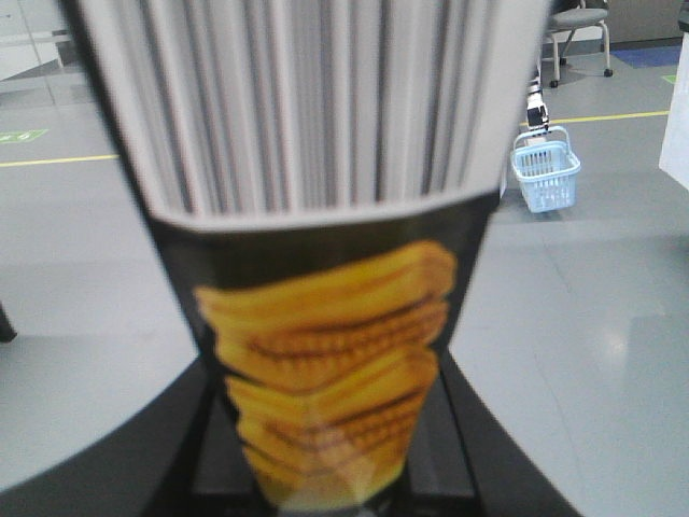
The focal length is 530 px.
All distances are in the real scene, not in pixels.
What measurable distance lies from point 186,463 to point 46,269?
2399 millimetres

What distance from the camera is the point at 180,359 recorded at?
159.5cm

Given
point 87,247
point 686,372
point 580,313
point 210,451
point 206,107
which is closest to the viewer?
point 206,107

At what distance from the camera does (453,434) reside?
87mm

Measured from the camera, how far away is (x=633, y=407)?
4.250ft

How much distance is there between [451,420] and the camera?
9.0 cm

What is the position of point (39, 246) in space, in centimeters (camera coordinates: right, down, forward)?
(-130.3, 4.7, 238.6)

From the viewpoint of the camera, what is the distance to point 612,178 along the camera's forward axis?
2413mm

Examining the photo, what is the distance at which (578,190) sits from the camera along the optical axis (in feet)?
7.671

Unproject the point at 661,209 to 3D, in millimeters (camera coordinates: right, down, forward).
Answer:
(1302, -103, 2112)

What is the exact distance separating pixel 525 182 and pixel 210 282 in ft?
7.017

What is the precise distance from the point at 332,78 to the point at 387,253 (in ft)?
0.069

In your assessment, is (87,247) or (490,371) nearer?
(490,371)

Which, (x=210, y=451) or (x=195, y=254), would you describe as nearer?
(x=195, y=254)

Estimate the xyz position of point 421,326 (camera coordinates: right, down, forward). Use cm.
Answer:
(1.2, 1.2, 7.0)

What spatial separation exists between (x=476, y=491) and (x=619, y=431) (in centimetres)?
139.5

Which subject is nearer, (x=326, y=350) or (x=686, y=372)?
(x=326, y=350)

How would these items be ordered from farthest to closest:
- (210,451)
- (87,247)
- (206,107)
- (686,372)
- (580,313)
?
(87,247), (580,313), (686,372), (210,451), (206,107)

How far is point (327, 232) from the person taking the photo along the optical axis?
0.060 metres

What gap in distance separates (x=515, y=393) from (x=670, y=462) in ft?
1.154

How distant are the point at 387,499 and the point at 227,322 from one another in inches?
1.81

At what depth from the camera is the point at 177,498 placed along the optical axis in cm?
7.9

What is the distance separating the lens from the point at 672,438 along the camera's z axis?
3.962 ft
